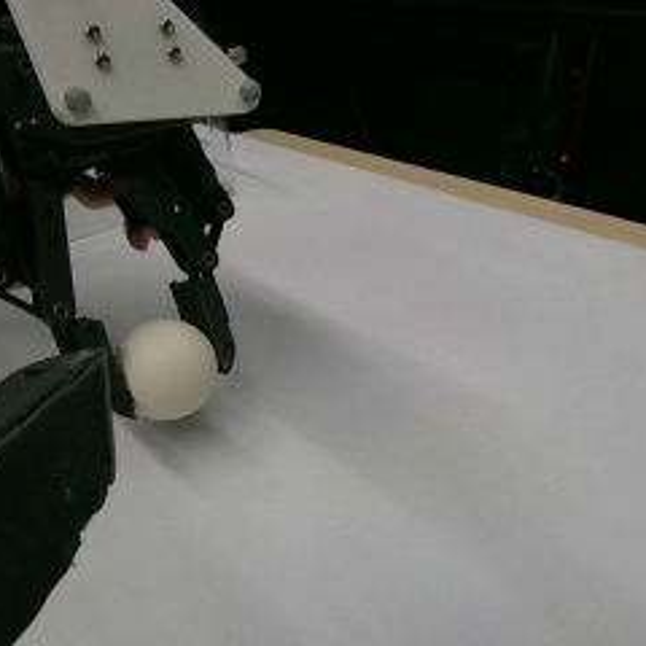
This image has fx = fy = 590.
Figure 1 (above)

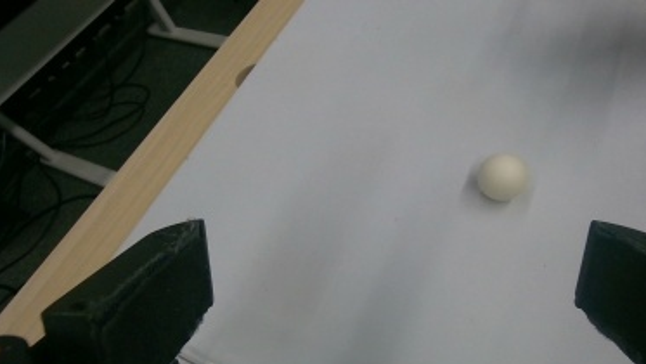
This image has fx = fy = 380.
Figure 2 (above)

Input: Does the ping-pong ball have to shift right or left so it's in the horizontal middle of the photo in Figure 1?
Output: Right
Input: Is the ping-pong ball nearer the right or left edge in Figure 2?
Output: Right
